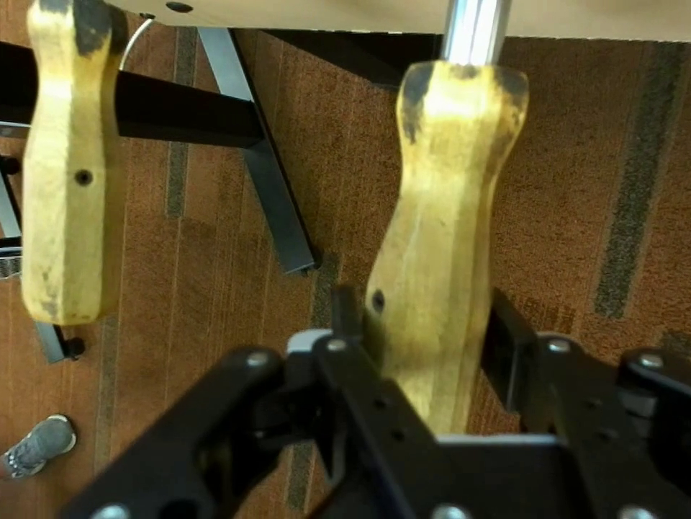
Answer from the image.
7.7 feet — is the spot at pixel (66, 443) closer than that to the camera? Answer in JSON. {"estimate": true}
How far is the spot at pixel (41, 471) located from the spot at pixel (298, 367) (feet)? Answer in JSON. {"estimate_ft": 6.1}
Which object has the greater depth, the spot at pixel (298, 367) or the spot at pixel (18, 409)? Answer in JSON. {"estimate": "spot at pixel (18, 409)"}
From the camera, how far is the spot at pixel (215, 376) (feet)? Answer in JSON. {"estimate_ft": 0.4}
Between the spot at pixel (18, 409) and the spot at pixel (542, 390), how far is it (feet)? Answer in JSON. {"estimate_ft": 6.2}
